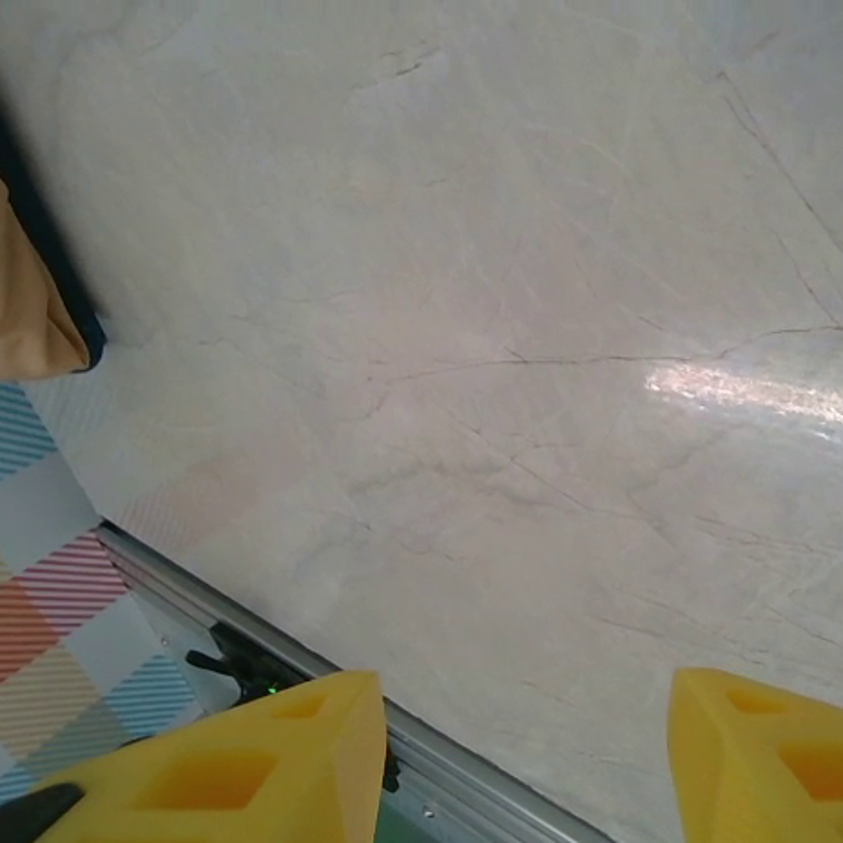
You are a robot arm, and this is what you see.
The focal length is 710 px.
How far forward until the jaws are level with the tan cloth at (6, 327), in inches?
Roughly 10.3 inches
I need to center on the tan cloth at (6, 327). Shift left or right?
Left
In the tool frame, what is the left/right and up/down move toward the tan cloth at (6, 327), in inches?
Left by 9.8 inches; down by 1.2 inches
